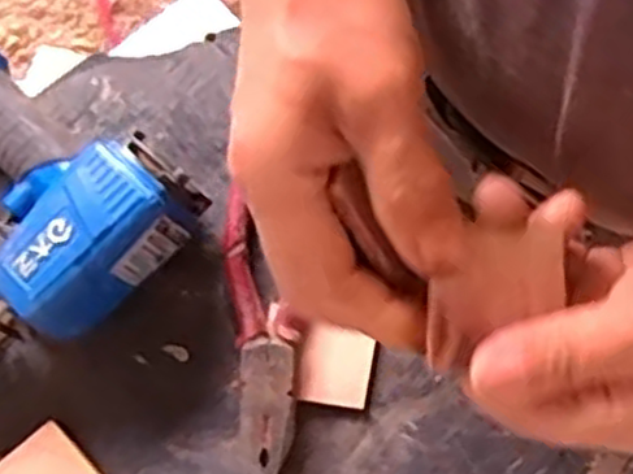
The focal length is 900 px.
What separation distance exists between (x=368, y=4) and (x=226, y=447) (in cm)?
29.1

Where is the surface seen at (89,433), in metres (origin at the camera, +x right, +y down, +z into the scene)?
(-0.119, 0.106, 0.506)

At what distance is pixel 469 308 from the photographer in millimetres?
304

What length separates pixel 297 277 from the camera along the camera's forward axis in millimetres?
297

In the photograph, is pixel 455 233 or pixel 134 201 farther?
pixel 134 201

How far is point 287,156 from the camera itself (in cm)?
28.6

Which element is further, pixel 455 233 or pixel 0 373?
pixel 0 373

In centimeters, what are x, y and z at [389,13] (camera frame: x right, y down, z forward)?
(2.4, -7.1, 29.1)

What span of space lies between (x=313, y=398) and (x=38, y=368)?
0.491 ft

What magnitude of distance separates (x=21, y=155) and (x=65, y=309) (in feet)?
0.300

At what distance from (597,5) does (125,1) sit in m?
1.334

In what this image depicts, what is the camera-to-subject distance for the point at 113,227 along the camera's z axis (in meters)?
0.475

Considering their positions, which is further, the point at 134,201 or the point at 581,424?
the point at 134,201

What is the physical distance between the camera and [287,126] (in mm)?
286

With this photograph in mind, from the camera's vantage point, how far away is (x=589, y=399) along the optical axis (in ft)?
0.972

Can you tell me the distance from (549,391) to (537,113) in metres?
0.104

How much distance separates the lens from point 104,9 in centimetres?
151.4

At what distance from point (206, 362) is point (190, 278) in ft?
0.160

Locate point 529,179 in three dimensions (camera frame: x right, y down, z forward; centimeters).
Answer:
(9.4, -2.5, 38.8)

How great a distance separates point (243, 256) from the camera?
0.506 meters

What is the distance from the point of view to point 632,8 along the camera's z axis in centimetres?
26.2
